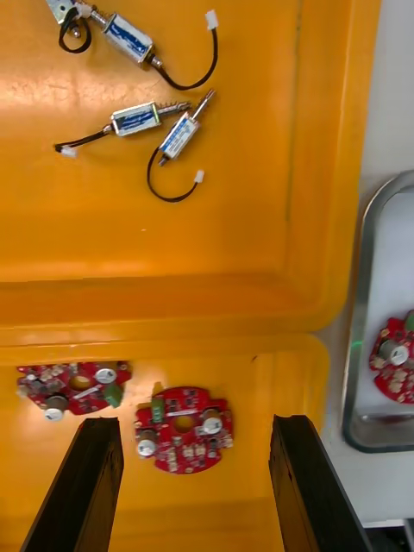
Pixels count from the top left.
- Tell me if the loose circuit board at pixel [182, 429] is beyond 0.2 m from the camera.
- Yes.
- Is point [250, 449] at a shallower depth than point [122, 221]?
- No.
- Please give distance of the loose circuit board at pixel [182, 429] from point [253, 241].
- 0.189 m.
- Identify whichever of point [253, 241] and point [234, 411] lies farther from the camera.
- Point [234, 411].
- Could you estimate how far point [61, 371] is from the camera?
- 0.283 m.
- Please estimate how far point [381, 356] lies from point [61, 371].
- 0.273 m.
